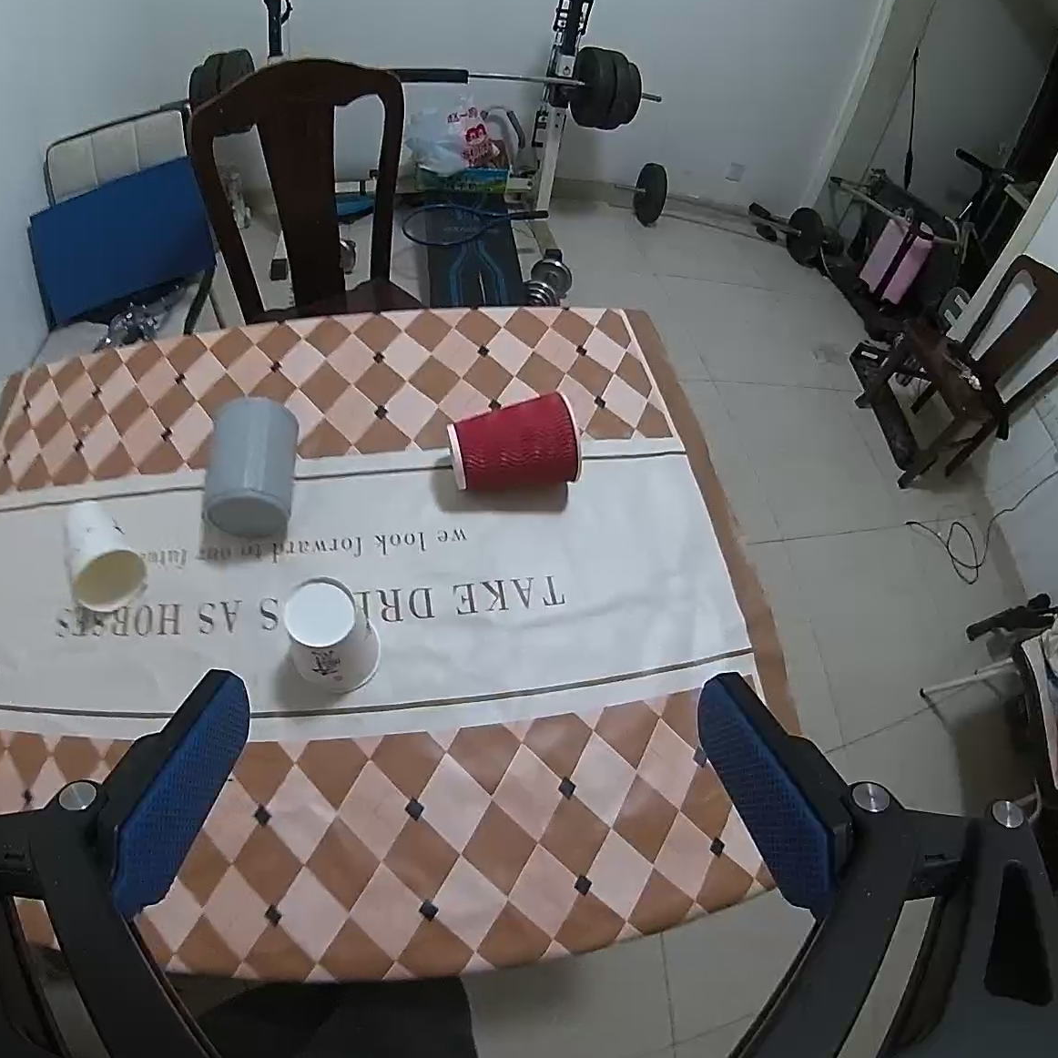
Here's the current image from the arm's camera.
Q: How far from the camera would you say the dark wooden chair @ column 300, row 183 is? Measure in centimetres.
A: Its depth is about 94.8 centimetres.
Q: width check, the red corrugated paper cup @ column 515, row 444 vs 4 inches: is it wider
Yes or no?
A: no
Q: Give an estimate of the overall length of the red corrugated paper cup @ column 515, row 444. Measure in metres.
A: close to 0.117 metres
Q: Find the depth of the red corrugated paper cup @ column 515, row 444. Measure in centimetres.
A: Close to 49.8 centimetres.
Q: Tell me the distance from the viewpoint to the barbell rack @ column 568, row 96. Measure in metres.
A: 1.583 metres.
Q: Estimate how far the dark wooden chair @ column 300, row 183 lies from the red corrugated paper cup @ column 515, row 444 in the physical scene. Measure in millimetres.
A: I get 850 millimetres.
